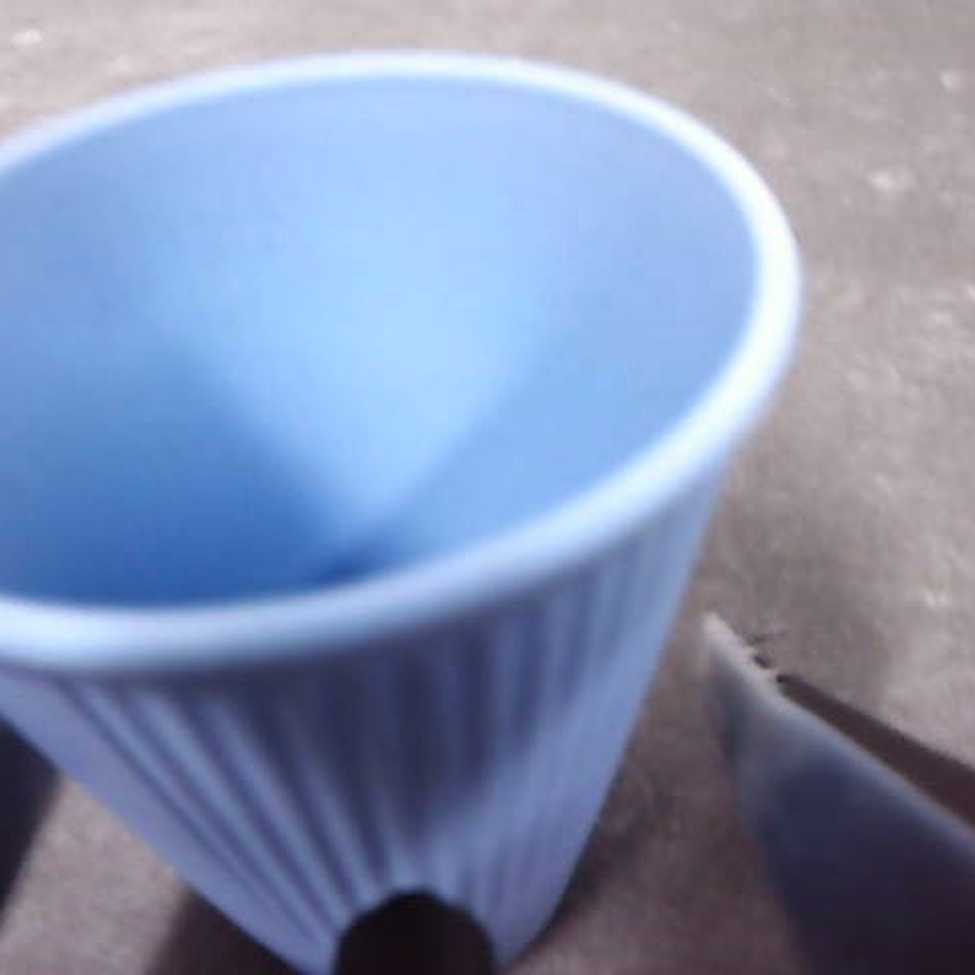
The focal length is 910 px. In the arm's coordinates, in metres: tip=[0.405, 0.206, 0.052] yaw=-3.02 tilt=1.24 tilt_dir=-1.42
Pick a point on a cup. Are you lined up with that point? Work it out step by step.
Cup: pixel (303, 405)
Spot straight below the gripper: (411, 787)
Error right in the picture ≈ -0.011 m
Error up in the picture ≈ 0.023 m
Picture right, in the arm's axes = (cos(yaw), sin(yaw)) = (cos(-3.02), sin(-3.02)) = (-0.993, -0.121)
Picture up, in the arm's axes = (-sin(yaw), cos(yaw)) = (0.121, -0.993)
Move = error right × picture right + error up × picture up = -0.011 × (-0.993, -0.121) + 0.023 × (0.121, -0.993) = (0.014, -0.022) m
New position = tip + move = (0.405, 0.206) + (0.014, -0.022) = (0.419, 0.184) m
Distance to move = √(0.014² + (-0.022)²) = 0.026 m
Lined up (within 0.02 m)? 0.026 ≥ 0.02, so no
